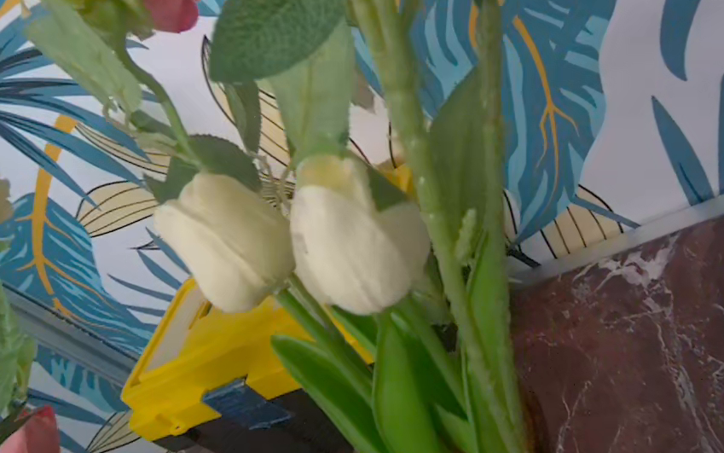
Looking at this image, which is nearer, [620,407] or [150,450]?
[620,407]

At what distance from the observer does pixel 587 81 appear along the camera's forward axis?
0.42 m

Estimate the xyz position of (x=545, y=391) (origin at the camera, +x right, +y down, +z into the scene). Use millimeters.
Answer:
(151, 125, 460)

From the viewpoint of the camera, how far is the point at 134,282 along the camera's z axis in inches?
32.37

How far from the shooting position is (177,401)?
1.900ft

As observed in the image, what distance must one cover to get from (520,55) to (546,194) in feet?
0.45

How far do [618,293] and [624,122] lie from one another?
132mm

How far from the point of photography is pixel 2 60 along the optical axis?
0.59m

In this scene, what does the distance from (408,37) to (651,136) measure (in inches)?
15.61

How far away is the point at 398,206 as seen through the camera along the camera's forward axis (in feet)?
0.48

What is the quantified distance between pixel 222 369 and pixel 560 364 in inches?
11.29

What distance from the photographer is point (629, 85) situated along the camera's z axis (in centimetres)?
41.1

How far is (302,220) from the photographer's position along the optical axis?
5.72 inches

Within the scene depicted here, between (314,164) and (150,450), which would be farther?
(150,450)

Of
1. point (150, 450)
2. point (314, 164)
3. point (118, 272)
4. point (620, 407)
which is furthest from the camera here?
point (150, 450)

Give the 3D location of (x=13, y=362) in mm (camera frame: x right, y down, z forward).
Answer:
(-227, 82, 442)

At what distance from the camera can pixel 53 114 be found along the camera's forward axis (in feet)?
2.07

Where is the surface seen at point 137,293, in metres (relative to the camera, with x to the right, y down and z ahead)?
(-0.287, 0.078, 0.838)

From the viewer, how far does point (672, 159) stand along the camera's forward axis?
1.450ft

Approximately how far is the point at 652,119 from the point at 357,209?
37.5 centimetres

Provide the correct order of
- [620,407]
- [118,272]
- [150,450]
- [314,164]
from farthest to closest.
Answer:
[150,450] → [118,272] → [620,407] → [314,164]

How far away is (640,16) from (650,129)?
9.4 cm

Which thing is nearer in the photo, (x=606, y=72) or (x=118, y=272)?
(x=606, y=72)
